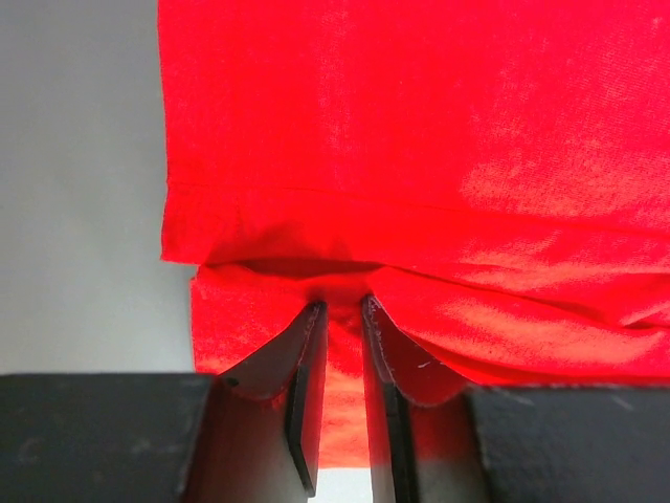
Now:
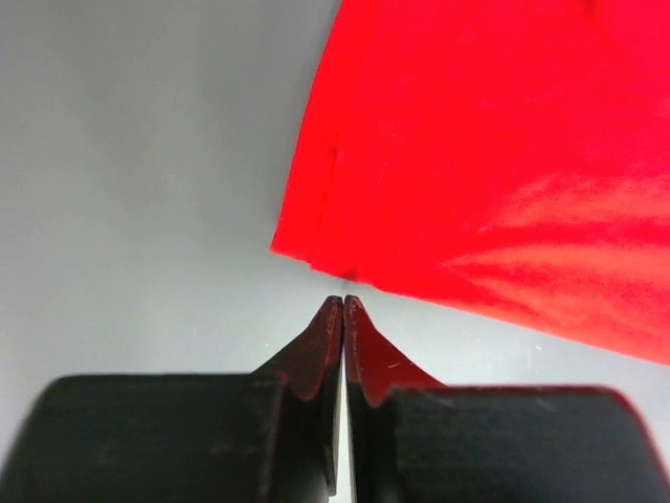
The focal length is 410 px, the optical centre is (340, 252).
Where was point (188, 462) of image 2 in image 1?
on the gripper
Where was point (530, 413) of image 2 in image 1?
on the gripper
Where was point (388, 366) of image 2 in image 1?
on the gripper
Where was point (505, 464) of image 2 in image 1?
on the gripper
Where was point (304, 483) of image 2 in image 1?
on the gripper
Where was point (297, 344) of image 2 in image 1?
on the gripper
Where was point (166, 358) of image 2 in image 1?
out of view
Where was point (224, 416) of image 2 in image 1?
on the gripper
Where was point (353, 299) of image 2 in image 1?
on the gripper
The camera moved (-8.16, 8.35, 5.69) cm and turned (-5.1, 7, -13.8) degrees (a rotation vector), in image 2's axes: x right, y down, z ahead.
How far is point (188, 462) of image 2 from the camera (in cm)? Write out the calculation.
Same point in image 1: it moves with the camera, so can't triangulate
Estimated depth ≈ 3.0 cm
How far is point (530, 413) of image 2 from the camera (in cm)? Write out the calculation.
Same point in image 1: it moves with the camera, so can't triangulate
Estimated depth ≈ 3.2 cm
